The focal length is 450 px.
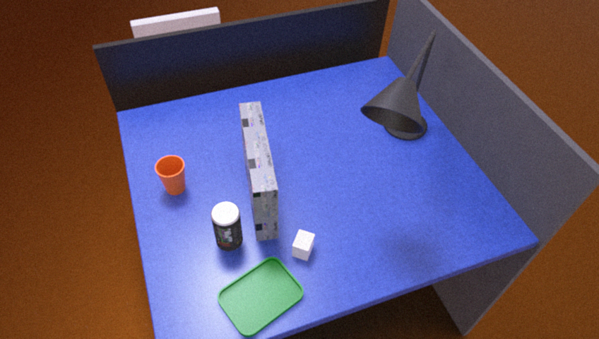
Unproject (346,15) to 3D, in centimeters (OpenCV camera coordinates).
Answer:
(16.1, -52.8, 154.5)

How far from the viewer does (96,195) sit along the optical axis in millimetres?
1974

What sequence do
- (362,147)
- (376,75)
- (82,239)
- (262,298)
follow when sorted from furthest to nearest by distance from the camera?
(82,239)
(376,75)
(362,147)
(262,298)

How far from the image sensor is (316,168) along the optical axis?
1.275m

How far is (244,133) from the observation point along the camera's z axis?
1076mm

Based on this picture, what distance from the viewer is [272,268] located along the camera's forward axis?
1066mm

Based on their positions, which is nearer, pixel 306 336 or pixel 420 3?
pixel 420 3

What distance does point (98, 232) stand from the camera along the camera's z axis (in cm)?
185.4

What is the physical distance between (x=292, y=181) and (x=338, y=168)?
0.463 ft

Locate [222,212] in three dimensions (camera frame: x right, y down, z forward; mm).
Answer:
(-175, 97, 1021)

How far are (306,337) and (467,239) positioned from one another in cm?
74.6

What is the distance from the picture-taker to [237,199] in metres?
1.196

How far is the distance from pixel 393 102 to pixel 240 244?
1.639ft

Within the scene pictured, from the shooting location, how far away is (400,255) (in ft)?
3.620

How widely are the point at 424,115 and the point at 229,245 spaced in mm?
761

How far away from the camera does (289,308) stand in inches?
39.49

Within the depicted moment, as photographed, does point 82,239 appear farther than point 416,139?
Yes
